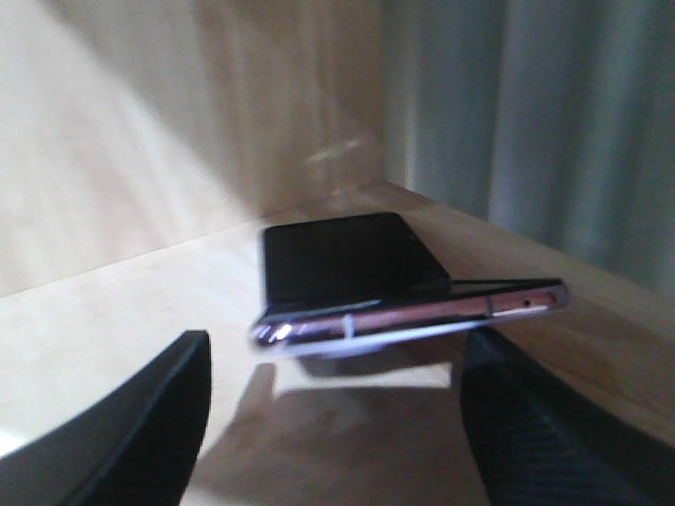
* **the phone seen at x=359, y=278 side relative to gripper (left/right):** Right.
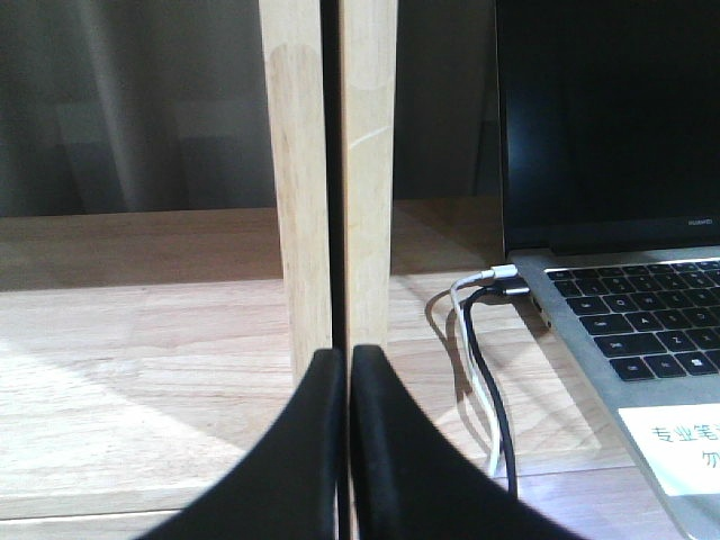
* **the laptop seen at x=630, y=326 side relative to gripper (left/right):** Right.
